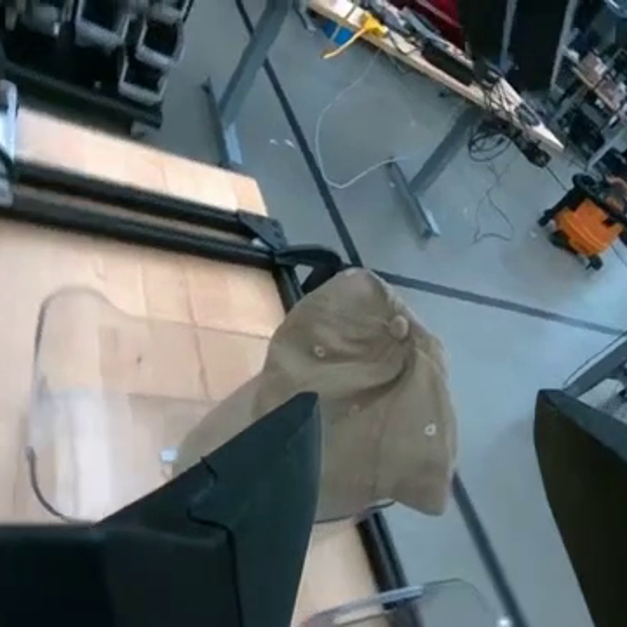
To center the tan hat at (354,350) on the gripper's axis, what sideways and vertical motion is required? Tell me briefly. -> Move 2.2cm to the left and 10.4cm down.
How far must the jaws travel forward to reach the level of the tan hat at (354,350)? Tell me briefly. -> 26.2cm along the approach axis.
